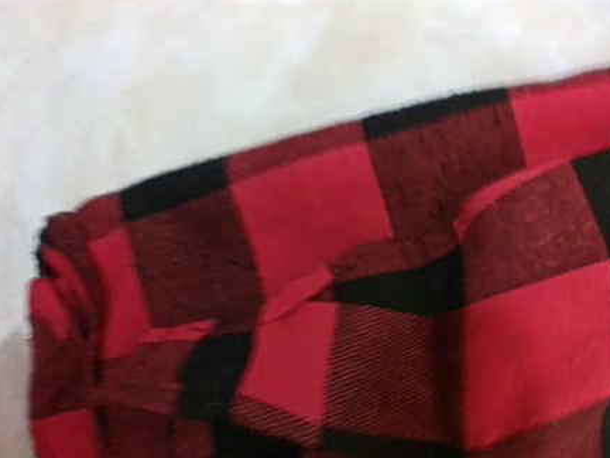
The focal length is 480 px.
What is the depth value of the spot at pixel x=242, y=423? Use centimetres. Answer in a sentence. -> The spot at pixel x=242, y=423 appears at a camera distance of 11.3 cm.
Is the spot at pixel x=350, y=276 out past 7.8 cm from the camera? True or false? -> true
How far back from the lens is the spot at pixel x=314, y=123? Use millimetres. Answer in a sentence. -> Along the camera's viewing axis, the spot at pixel x=314, y=123 is 147 mm out.
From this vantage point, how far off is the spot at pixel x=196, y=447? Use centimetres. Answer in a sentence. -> From where the picture was taken, the spot at pixel x=196, y=447 is about 12.2 cm away.
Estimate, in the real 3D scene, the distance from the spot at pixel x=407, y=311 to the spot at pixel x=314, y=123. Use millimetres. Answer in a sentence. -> The straight-line distance between the spot at pixel x=407, y=311 and the spot at pixel x=314, y=123 is 66 mm.
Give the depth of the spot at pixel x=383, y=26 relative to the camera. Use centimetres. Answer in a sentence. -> The spot at pixel x=383, y=26 has a depth from the camera of 14.8 cm.
